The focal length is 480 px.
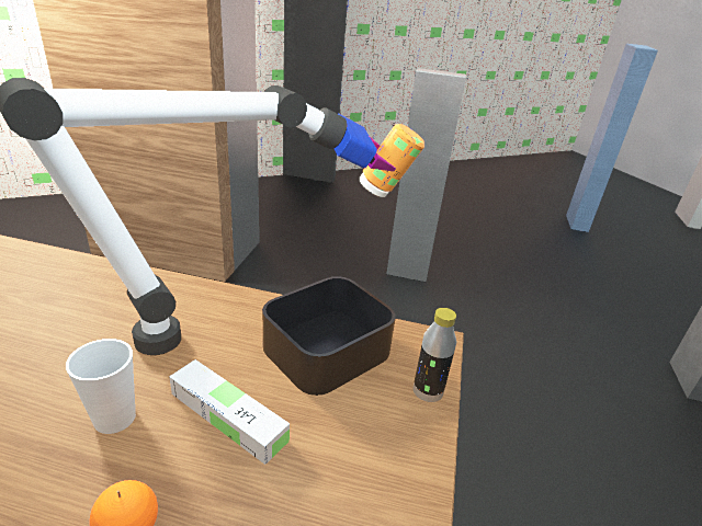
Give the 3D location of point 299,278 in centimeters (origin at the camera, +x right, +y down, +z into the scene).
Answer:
(-22.9, 7.1, 215.5)

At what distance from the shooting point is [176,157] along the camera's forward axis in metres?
1.83

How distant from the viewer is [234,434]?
65.8 centimetres

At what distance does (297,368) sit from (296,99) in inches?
17.57

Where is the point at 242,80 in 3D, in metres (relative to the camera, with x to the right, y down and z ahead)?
(-0.423, -0.715, 1.879)

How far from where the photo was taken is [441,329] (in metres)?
0.70

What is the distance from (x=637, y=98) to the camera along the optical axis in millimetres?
2429

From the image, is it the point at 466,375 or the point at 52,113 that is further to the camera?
the point at 466,375

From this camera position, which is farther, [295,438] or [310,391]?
[310,391]

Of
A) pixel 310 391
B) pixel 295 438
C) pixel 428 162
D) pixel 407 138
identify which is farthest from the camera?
pixel 428 162

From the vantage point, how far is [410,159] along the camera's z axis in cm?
93.6

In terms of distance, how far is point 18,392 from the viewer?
2.321 feet

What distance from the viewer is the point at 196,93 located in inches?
27.59

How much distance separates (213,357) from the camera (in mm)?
803

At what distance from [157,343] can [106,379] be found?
18.1 centimetres

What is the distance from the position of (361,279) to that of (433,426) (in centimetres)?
148.3

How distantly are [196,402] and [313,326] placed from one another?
266mm

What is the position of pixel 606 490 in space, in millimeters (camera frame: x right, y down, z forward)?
(723, 645, 1361)

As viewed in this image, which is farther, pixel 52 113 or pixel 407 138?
pixel 407 138

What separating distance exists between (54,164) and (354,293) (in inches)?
20.01

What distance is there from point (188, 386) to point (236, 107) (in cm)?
42.6

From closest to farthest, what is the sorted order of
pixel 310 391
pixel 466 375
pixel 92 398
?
1. pixel 92 398
2. pixel 310 391
3. pixel 466 375

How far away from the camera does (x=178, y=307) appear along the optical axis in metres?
0.91
